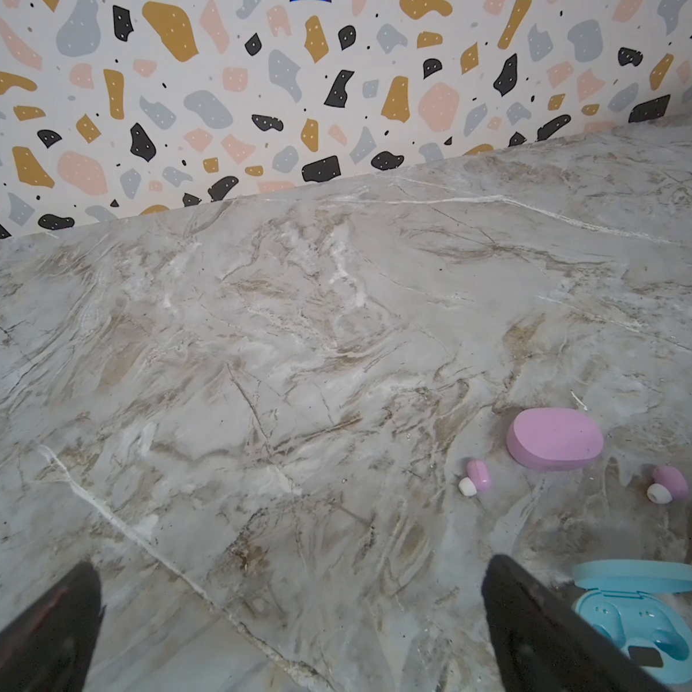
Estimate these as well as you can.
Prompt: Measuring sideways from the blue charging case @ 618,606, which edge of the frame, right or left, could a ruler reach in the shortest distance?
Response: Right

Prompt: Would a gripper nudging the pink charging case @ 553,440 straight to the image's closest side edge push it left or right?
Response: Right

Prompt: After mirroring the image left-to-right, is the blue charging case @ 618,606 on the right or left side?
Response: Left

